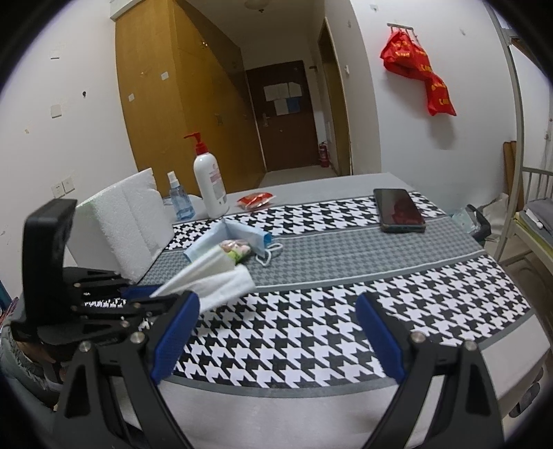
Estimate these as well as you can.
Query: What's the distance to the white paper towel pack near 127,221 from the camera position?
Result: I'd estimate 28.7 cm.
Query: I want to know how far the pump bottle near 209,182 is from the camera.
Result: 42.6 cm or so.
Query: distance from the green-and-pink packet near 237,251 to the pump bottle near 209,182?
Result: Estimated: 21.6 cm.
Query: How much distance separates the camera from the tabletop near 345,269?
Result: 24.7 cm from the camera.
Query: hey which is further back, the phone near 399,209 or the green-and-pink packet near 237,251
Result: Farther: the phone
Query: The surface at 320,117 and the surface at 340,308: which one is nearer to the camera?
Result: Should be the surface at 340,308.
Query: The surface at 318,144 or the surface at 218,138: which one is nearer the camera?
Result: The surface at 218,138 is closest.
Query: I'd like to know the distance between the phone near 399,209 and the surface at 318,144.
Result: Best guess: 367.2 cm.
